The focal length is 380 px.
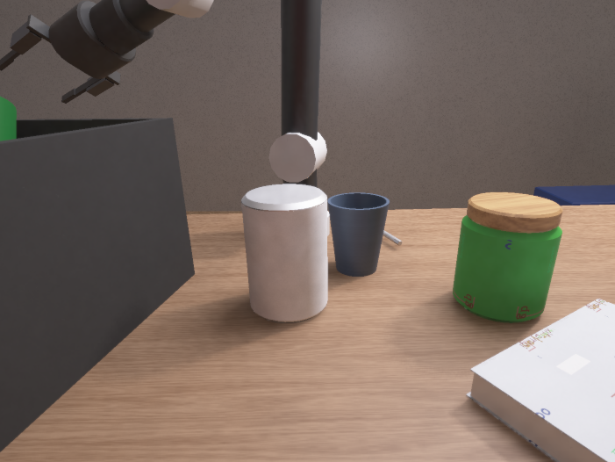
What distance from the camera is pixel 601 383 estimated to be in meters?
0.236

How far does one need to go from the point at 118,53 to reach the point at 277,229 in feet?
1.208

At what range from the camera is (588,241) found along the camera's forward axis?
0.499 meters

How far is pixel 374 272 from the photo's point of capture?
16.89 inches

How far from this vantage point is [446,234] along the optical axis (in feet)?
1.756

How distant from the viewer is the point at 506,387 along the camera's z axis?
0.767 feet

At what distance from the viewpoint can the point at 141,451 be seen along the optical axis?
220 millimetres

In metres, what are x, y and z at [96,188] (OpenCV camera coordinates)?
(-0.157, -0.031, 0.285)

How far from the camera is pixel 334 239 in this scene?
0.419m

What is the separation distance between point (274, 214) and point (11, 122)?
24.5cm

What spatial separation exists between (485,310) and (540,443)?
0.419 ft

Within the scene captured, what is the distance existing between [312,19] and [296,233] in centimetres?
26.7

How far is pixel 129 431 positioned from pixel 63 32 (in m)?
0.477

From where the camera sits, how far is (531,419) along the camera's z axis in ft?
0.723

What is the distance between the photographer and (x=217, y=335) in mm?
326

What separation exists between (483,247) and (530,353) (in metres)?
0.090

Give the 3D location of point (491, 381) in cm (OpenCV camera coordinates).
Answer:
(11.4, 9.3, 23.9)

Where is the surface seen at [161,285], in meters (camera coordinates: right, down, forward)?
(-0.142, 0.053, 0.373)
